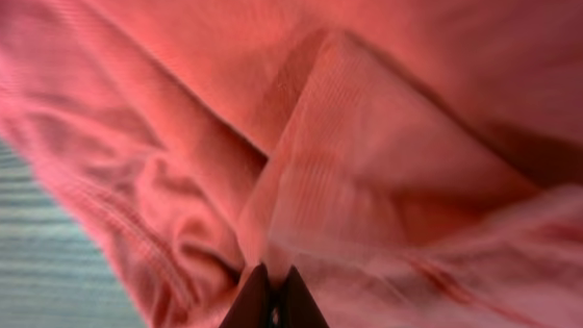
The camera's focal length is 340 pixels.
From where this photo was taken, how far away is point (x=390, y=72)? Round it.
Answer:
9 cm.
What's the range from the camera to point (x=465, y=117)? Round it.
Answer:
10 cm.
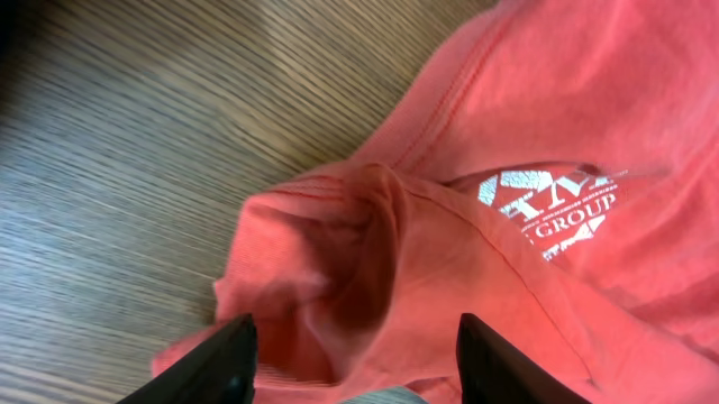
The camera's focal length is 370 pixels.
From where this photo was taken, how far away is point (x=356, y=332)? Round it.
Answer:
15 cm.
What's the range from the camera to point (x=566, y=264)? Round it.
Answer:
19 cm.
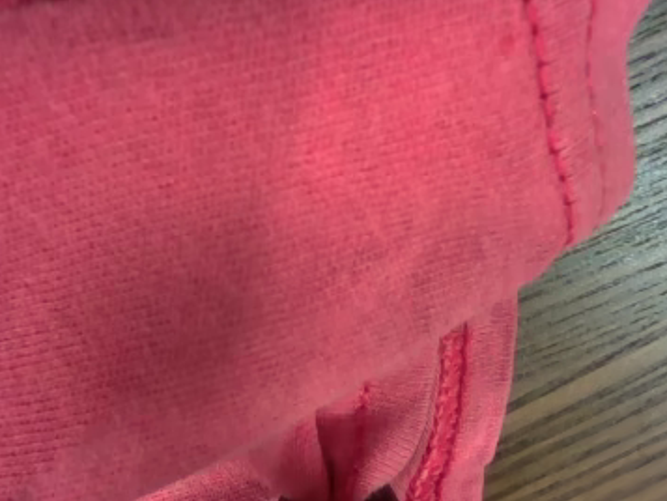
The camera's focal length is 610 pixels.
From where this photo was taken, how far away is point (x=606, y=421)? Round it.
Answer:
10 cm.
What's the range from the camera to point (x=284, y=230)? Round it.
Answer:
7 cm.
